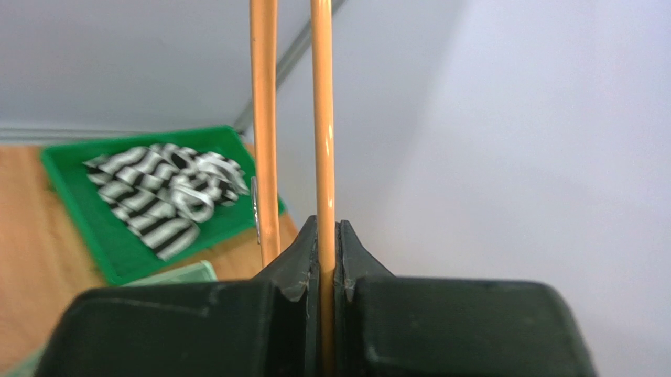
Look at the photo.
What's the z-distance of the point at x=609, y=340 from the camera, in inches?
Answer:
19.0 inches
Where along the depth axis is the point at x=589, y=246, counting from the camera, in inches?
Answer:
19.1 inches
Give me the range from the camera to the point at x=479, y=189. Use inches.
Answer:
22.4 inches
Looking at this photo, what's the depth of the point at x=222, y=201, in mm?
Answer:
662 millimetres
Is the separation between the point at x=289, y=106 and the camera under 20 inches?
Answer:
No
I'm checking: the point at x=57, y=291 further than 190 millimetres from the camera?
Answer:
Yes
